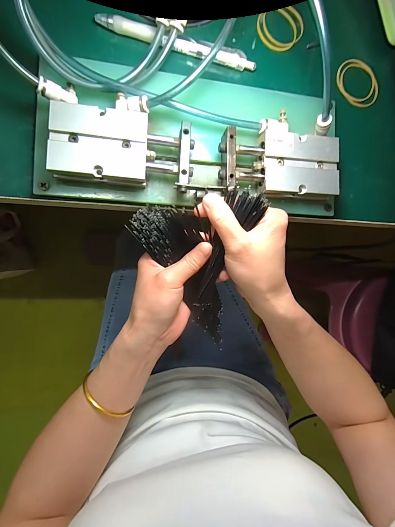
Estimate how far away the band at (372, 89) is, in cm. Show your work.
Edges: (357, 59), (358, 108)
Real span across the line of sight ≈ 5.3 cm
Span in pixels = √((358 − 357)² + (108 − 59)²) = 49 px
Focal length ≈ 250 px
Depth = focal length × real span ÷ span in pixels = 250 × 5.3 ÷ 49 = 27.0 cm
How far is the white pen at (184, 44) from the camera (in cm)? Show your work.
Edges: (93, 17), (256, 66)
Real span across the line of sight ≈ 15.9 cm
Span in pixels = √((256 − 93)² + (66 − 17)²) = 170 px
Depth = focal length × real span ÷ span in pixels = 250 × 15.9 ÷ 170 = 23.4 cm
